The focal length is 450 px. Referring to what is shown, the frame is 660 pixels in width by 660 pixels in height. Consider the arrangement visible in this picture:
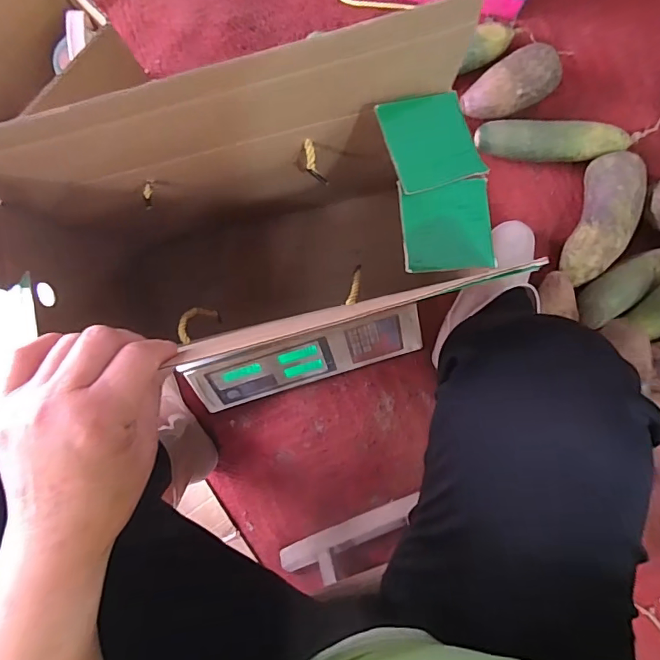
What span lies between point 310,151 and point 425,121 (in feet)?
0.297

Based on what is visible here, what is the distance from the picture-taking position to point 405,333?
2.130ft

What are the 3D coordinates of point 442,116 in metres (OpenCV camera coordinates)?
(0.080, -0.154, 0.318)

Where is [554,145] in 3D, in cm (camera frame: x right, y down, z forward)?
(32.1, -26.6, 63.9)

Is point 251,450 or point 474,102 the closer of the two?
point 474,102

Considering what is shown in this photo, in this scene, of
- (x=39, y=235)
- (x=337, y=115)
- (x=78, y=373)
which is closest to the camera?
(x=78, y=373)

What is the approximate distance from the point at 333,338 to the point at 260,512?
305mm

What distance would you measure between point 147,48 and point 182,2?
95 millimetres

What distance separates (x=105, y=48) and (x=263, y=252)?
291 millimetres

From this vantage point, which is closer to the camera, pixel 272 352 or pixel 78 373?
pixel 78 373

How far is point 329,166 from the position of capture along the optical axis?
0.409m

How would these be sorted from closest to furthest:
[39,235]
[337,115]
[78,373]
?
[78,373], [337,115], [39,235]

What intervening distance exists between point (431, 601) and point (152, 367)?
11.02 inches

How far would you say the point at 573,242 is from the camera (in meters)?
0.637

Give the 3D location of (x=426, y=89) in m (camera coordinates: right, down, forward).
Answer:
(0.068, -0.171, 0.311)

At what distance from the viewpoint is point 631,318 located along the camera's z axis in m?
0.635

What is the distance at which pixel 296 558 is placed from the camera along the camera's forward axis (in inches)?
26.56

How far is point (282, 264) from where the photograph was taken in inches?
23.32

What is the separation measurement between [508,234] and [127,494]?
22.78 inches

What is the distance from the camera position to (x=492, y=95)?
24.38 inches

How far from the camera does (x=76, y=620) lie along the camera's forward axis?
22.6 centimetres

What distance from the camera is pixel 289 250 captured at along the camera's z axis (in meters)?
0.587

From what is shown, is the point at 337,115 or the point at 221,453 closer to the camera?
the point at 337,115
